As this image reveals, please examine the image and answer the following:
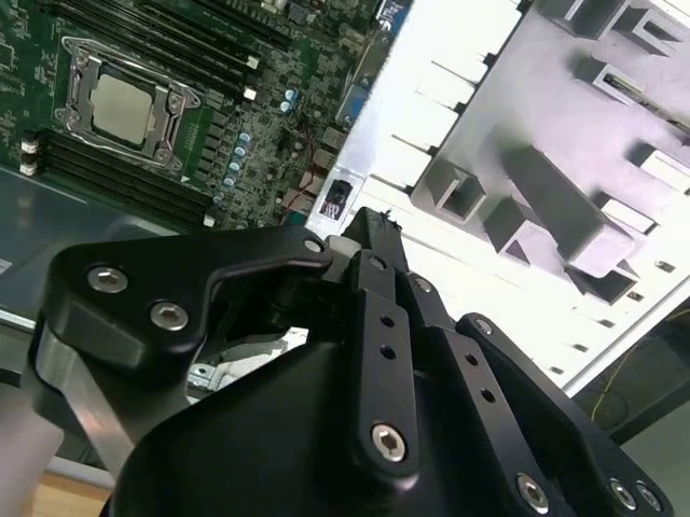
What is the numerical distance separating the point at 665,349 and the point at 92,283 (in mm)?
1892

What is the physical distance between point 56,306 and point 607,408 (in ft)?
6.71

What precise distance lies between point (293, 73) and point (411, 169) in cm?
12.4

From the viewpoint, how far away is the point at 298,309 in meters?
0.11

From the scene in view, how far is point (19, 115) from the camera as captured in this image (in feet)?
1.09

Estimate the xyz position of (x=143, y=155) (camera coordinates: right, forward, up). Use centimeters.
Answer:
(-16.1, 34.1, 8.1)

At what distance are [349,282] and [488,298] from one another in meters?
0.36

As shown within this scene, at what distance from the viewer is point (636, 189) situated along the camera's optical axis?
357 millimetres

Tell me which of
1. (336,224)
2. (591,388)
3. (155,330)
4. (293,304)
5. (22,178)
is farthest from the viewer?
(591,388)

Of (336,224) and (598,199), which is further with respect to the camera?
(598,199)

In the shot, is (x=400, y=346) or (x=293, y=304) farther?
(x=293, y=304)

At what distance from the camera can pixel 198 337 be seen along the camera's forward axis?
0.234ft

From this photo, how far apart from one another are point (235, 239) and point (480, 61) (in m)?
0.29

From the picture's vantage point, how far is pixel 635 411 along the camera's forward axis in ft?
5.56

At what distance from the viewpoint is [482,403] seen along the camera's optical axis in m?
0.08

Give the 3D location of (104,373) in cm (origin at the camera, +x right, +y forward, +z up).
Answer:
(-3.9, 6.9, -1.9)

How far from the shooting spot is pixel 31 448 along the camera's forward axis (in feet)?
1.22

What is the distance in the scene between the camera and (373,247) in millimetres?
137

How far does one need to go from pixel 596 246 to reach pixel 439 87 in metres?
0.17

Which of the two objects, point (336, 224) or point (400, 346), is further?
point (336, 224)

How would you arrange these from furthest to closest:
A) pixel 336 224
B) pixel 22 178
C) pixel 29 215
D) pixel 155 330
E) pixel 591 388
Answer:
pixel 591 388 → pixel 22 178 → pixel 29 215 → pixel 336 224 → pixel 155 330

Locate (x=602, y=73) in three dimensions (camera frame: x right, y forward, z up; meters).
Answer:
(0.179, 0.291, 0.126)

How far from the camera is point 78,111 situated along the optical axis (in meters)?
0.33
